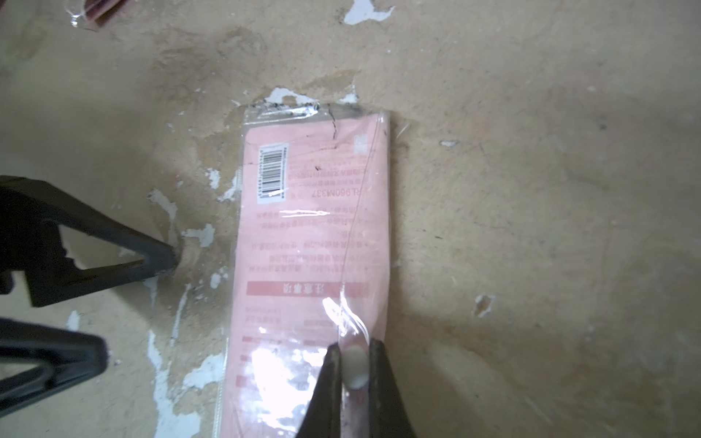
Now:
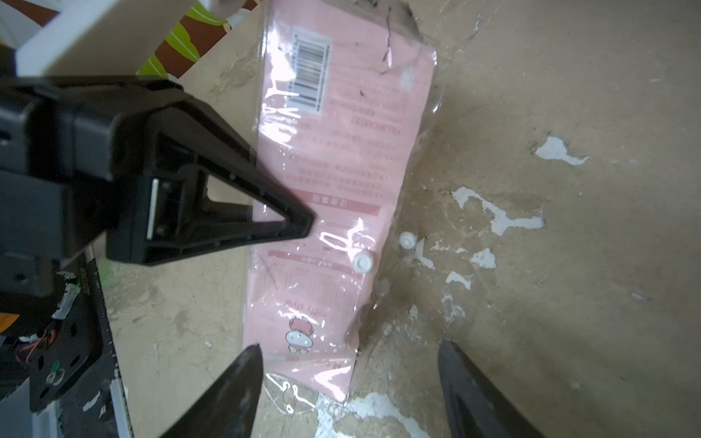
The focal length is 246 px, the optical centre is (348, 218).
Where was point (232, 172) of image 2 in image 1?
moved
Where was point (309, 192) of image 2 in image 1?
moved
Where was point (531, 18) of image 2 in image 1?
out of view
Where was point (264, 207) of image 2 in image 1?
moved
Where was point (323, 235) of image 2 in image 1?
moved
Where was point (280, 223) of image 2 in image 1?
moved
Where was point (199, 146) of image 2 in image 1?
moved
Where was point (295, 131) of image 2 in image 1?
moved
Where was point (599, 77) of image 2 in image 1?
out of view
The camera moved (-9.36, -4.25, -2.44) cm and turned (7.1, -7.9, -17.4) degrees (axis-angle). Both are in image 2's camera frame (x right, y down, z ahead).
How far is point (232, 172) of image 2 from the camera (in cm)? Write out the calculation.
Same point in image 1: it moved, so can't triangulate
Depth by eye: about 10.9 cm
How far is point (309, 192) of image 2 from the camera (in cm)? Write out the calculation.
Same point in image 1: it moved, so can't triangulate
Depth by eye: about 13.2 cm
